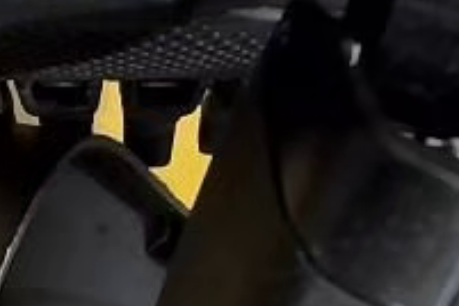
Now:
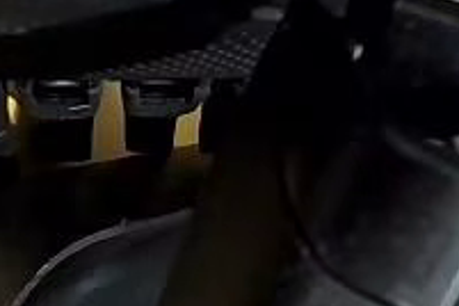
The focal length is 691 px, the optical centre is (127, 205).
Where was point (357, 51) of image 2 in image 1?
on the gripper
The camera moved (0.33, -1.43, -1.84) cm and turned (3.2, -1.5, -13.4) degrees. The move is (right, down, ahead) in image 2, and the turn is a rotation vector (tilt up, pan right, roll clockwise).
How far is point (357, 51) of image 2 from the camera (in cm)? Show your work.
Match in image 1: it moves with the camera, so can't triangulate
Depth ≈ 5.2 cm
